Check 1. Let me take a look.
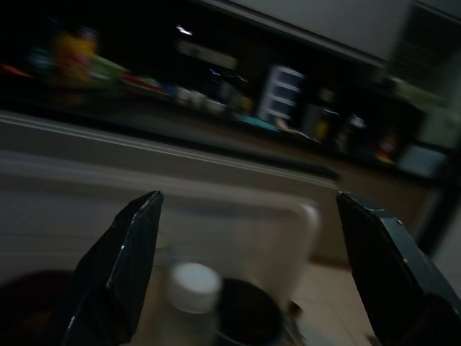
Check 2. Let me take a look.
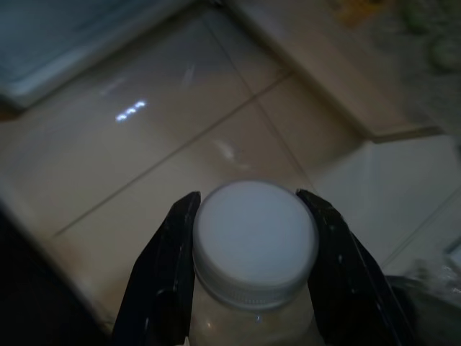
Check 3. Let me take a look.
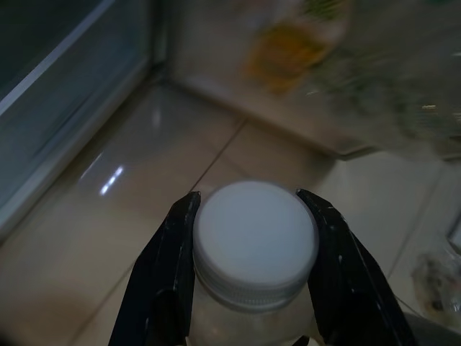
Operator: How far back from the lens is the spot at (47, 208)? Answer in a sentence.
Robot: That's 594 mm.
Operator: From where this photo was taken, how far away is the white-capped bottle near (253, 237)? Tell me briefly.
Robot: 78 mm, roughly.
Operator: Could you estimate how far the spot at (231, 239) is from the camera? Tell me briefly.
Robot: Around 78 mm.
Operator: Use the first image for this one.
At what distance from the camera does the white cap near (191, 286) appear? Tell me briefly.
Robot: Around 196 mm.
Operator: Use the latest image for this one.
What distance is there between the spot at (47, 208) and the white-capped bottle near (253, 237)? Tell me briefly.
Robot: Roughly 645 mm.
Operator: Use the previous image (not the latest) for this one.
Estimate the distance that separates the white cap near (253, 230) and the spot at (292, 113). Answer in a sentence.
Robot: It comes to 741 mm.
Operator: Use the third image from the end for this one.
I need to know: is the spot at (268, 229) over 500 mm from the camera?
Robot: no
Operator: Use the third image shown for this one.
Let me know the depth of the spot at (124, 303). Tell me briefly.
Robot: Roughly 64 mm from the viewpoint.
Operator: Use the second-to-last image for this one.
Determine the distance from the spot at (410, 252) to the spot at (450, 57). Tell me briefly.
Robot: Just about 676 mm.
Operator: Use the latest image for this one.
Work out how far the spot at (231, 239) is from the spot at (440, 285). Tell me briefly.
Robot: Looks like 1039 mm.
